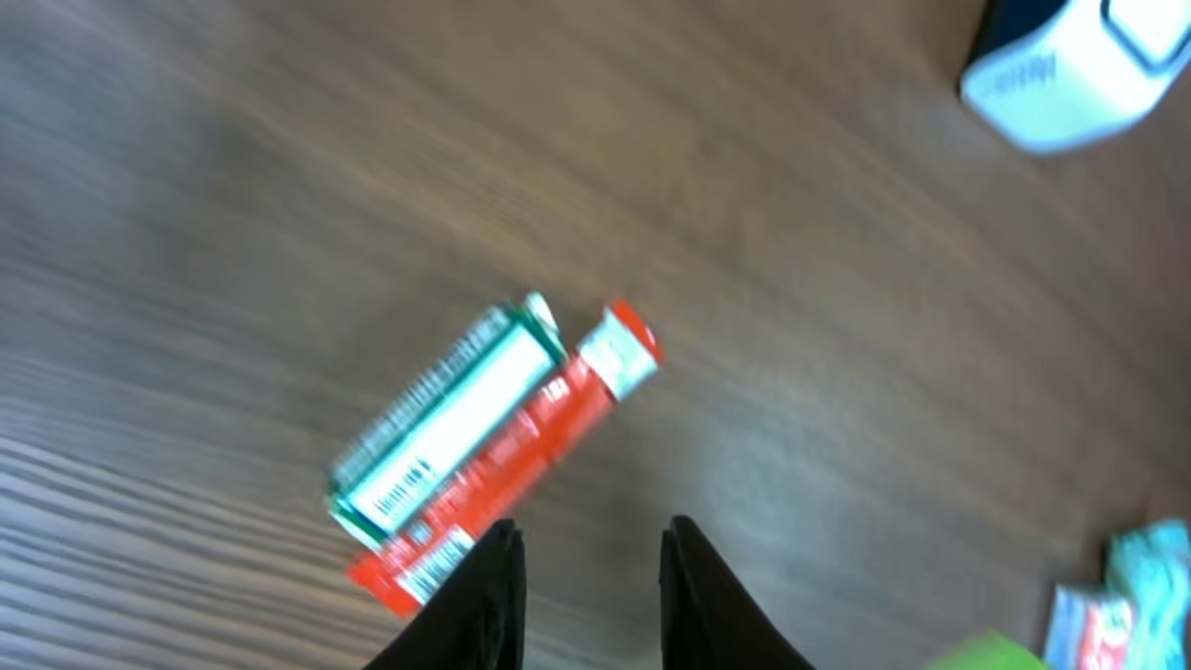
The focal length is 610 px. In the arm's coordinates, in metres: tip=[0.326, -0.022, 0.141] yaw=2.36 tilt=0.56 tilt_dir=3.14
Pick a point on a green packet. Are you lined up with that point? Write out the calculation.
Green packet: pixel (415, 445)
Where the gripper would land: (449, 408)
Error right in the picture ≈ -0.011 m
Error up in the picture ≈ -0.012 m
Picture right, in the arm's axes = (cos(yaw), sin(yaw)) = (cos(2.36), sin(2.36)) = (-0.710, 0.704)
Picture up, in the arm's axes = (-sin(yaw), cos(yaw)) = (-0.704, -0.710)
Move = error right * picture right + error up * picture up = -0.011 * (-0.710, 0.704) + (-0.012) * (-0.704, -0.710) = (0.016, 0.001) m
Target = tip + move = (0.326, -0.022) + (0.016, 0.001) = (0.342, -0.021) m
Distance to move = sqrt(0.016^2 + 0.001^2) = 0.016 m
Lined up (within 0.02 m)? 0.016 < 0.02, so yes
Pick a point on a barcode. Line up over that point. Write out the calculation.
Barcode: pixel (415, 577)
Where the gripper would land: (449, 408)
Error right in the picture ≈ -0.009 m
Error up in the picture ≈ -0.071 m
Picture right, in the arm's axes = (cos(yaw), sin(yaw)) = (cos(2.36), sin(2.36)) = (-0.710, 0.704)
Picture up, in the arm's axes = (-sin(yaw), cos(yaw)) = (-0.704, -0.710)
Move = error right * picture right + error up * picture up = -0.009 * (-0.710, 0.704) + (-0.071) * (-0.704, -0.710) = (0.056, 0.044) m
Target = tip + move = (0.326, -0.022) + (0.056, 0.044) = (0.382, 0.022) m
Distance to move = sqrt(0.056^2 + 0.044^2) = 0.071 m
Lined up before the move (within 0.02 m)? 0.071 >= 0.02, so no
